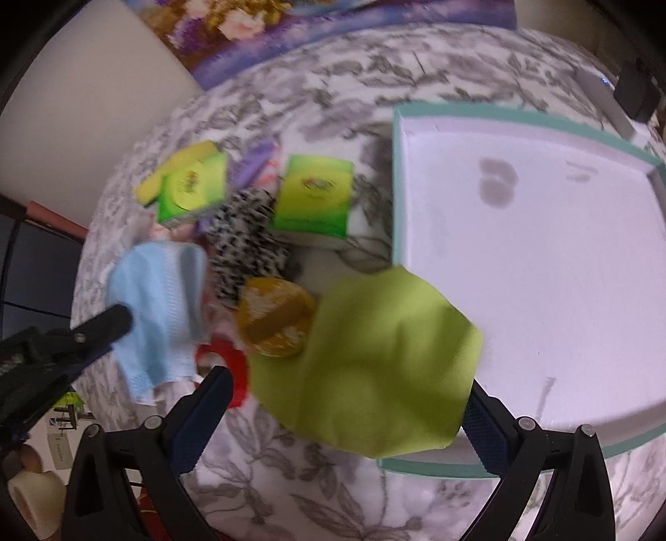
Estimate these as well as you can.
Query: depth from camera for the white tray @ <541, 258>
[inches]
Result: 4.7 in.
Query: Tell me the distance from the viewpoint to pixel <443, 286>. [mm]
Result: 140 mm.
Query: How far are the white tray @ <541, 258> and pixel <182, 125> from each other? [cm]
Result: 54.2 cm.
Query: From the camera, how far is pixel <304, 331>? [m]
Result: 0.152 m.
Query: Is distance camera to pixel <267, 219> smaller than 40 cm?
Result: Yes.
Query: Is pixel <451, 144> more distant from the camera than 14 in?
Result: No.
